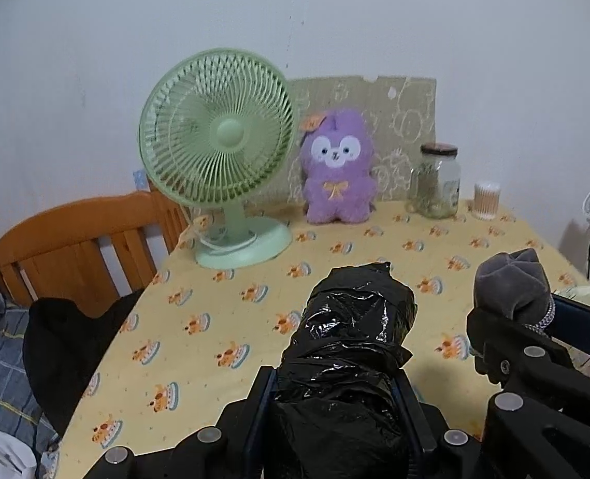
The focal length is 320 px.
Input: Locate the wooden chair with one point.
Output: column 77, row 242
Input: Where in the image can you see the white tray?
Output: not found
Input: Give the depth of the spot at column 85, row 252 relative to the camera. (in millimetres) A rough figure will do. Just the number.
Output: 744
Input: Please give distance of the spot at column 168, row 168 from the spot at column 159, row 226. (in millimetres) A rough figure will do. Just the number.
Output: 369
